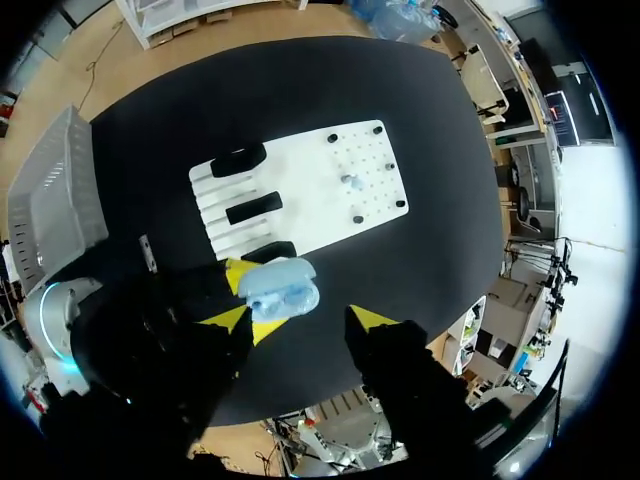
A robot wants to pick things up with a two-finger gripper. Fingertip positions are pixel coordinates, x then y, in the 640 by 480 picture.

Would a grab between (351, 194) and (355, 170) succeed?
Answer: Yes

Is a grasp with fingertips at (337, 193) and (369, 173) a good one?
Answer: No

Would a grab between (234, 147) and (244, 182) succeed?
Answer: Yes

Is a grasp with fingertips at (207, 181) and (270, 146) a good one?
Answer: Yes

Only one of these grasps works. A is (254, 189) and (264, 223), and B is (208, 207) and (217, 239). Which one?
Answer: A

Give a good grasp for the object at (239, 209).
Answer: [[248, 192], [259, 224]]

